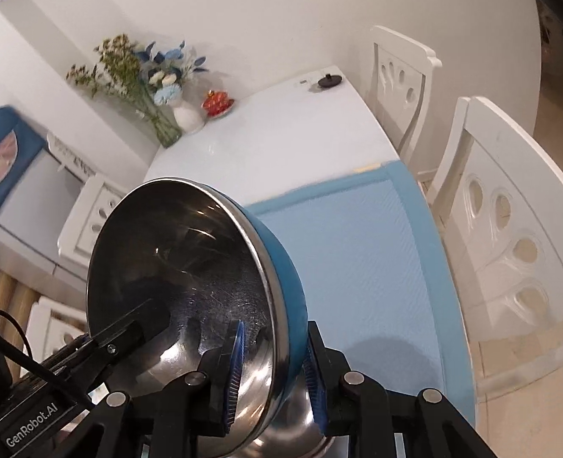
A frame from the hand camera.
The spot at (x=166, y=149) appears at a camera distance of 37 in.
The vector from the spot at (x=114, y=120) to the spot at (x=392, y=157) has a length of 36 in.
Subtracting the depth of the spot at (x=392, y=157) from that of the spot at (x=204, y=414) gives -16 in.
